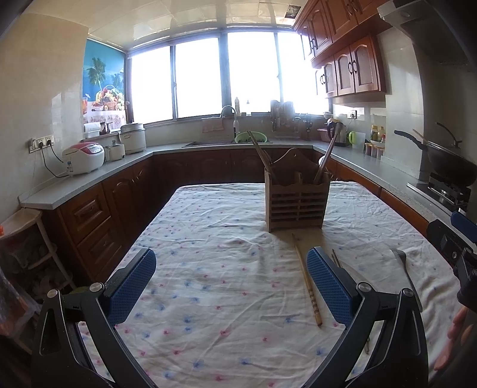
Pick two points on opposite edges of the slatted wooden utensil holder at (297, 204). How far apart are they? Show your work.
Real size ≈ 19.4 cm
Edge pixels: (290, 148), (302, 228)
Size in the image = √((302 - 290)² + (228 - 148)²) = 81 px
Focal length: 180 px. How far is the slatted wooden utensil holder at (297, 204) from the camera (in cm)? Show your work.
Depth = focal length × real size / size in the image = 180 × 19.4 / 81 = 43.1 cm
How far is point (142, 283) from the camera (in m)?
0.086
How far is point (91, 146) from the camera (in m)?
0.985
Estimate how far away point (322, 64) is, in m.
1.367
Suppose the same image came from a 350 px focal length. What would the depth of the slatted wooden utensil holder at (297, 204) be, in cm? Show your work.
Depth = focal length × real size / size in the image = 350 × 19.4 / 81 = 83.8 cm
